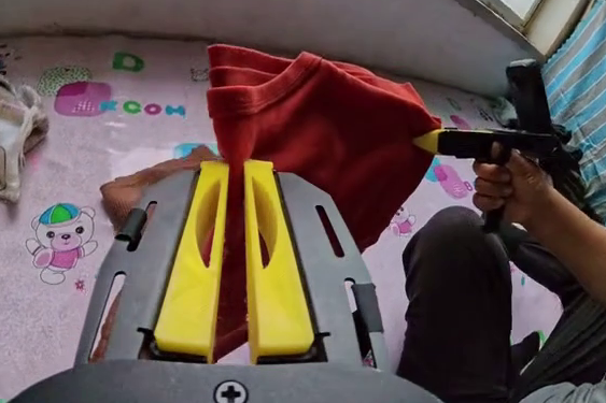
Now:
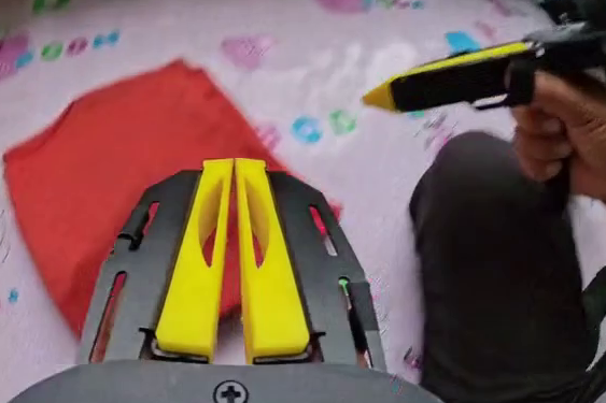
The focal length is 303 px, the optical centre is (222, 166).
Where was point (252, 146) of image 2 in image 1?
hidden
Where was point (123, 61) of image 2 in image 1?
[189, 131]
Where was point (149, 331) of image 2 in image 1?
on the gripper
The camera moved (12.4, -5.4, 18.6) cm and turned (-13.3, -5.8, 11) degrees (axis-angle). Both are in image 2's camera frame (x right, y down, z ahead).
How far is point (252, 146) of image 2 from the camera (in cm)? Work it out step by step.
Match in image 1: hidden, so can't triangulate
Depth ≈ 32.1 cm
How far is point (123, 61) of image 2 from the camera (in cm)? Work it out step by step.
Match in image 1: (189, 131)
Lens distortion: too large to triangulate
Depth ≈ 45.5 cm
